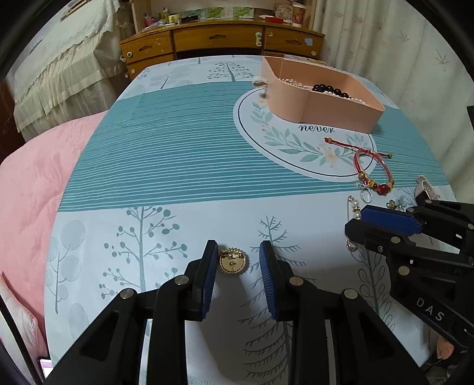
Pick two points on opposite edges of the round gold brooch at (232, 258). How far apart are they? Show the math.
Physical size ≈ 1.9 cm
Endpoints: (232, 247), (232, 274)
Apparent size = 274 − 247 = 27 px
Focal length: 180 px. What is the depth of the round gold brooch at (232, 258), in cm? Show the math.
Depth = focal length × physical size / apparent size = 180 × 1.9 / 27 = 12.7 cm
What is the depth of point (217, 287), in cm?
11.6
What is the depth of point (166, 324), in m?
0.051
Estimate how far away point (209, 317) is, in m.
0.105
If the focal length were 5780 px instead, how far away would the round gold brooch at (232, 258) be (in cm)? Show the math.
Depth = focal length × physical size / apparent size = 5780 × 1.9 / 27 = 406.7 cm
